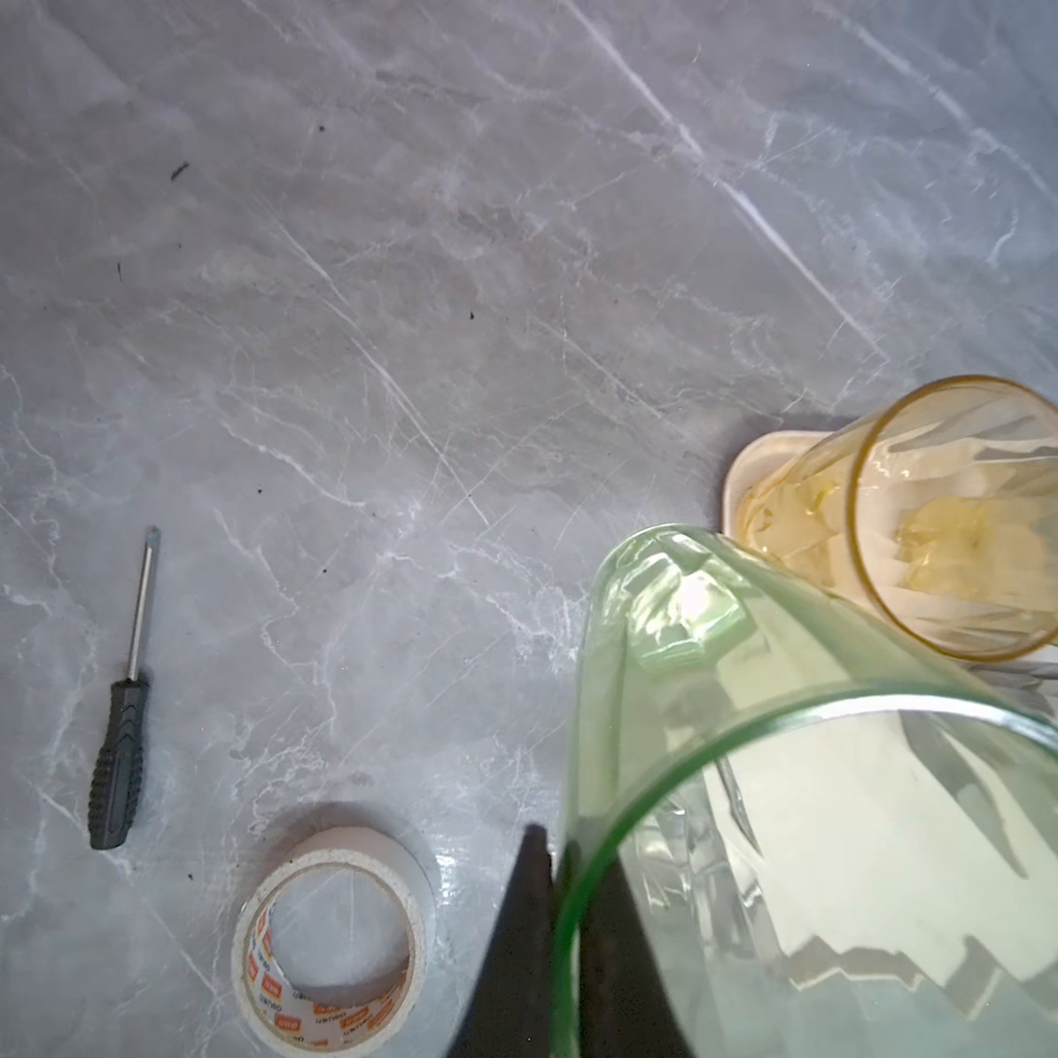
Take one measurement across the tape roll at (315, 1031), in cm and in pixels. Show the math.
Physical size ~ 9.0 cm
Edges: (237, 922), (426, 965)
Size in pixels = sqrt((426 - 237)**2 + (965 - 922)**2) = 194 px
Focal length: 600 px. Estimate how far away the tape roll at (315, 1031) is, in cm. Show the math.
Depth = focal length * physical size / size in pixels = 600 * 9.0 / 194 = 27.8 cm
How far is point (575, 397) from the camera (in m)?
0.32
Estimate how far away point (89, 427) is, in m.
0.31
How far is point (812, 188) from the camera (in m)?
0.34
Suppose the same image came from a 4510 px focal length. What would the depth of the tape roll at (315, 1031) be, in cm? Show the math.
Depth = focal length * physical size / size in pixels = 4510 * 9.0 / 194 = 209.2 cm
